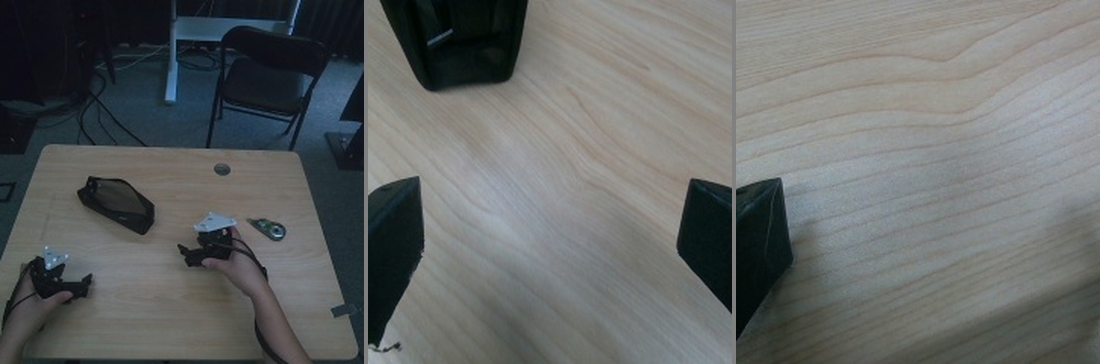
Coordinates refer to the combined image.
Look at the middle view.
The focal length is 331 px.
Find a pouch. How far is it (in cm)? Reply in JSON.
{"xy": [458, 40], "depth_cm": 17.4}
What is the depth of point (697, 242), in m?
0.088
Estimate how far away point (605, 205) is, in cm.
16.5
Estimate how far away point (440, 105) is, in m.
0.195
